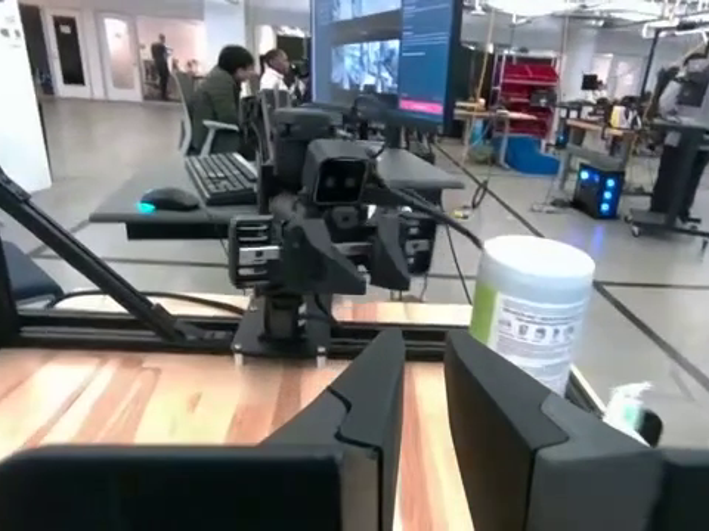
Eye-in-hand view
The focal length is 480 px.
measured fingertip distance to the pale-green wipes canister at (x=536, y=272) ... 341 millimeters
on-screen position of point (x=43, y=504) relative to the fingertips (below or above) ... below
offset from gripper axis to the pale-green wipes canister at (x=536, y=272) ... right by 129 millimeters, then down by 98 millimeters
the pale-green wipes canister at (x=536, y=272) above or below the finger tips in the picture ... above
